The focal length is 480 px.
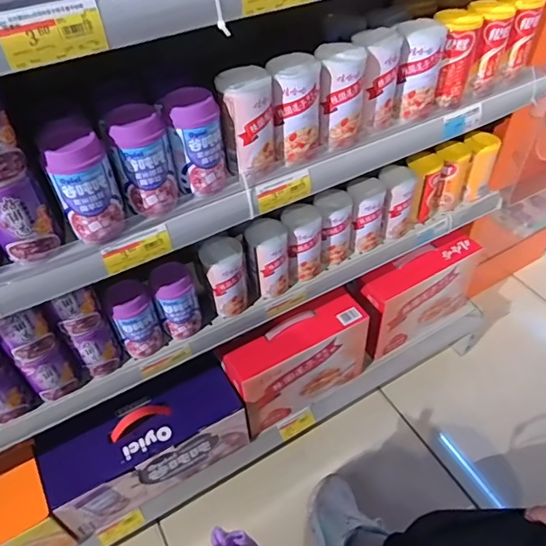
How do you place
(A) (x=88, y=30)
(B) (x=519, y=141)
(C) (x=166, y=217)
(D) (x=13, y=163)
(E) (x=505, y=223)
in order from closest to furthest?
(A) (x=88, y=30)
(D) (x=13, y=163)
(C) (x=166, y=217)
(B) (x=519, y=141)
(E) (x=505, y=223)

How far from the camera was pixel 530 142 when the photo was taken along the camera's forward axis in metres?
1.039

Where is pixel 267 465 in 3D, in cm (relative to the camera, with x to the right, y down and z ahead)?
(-1.4, 45.4, 112.1)

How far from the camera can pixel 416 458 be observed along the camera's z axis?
3.461 feet

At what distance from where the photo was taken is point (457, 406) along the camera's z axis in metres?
1.138

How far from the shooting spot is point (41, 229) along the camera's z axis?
1.631 ft

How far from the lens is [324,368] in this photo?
93.7 centimetres

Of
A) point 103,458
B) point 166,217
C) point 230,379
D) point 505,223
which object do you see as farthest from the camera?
point 505,223

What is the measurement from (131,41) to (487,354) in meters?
1.152

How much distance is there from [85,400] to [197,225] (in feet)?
1.071

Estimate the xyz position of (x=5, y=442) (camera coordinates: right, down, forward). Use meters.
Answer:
(-0.373, 0.236, 0.663)

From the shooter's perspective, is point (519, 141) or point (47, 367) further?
point (519, 141)

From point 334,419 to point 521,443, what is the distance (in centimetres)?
42.9

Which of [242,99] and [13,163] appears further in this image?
[242,99]

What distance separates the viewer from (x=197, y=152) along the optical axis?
0.544 metres

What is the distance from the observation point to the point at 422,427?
109.0 cm

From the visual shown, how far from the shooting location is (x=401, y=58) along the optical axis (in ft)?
2.033

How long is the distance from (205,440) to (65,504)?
0.235 m

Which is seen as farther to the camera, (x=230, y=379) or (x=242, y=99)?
(x=230, y=379)

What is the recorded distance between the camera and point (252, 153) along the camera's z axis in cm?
58.1

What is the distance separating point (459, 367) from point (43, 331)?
99.9cm

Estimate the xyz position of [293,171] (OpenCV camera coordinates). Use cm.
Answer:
(2.8, -13.5, 63.0)

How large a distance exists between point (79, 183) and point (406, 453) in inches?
35.74
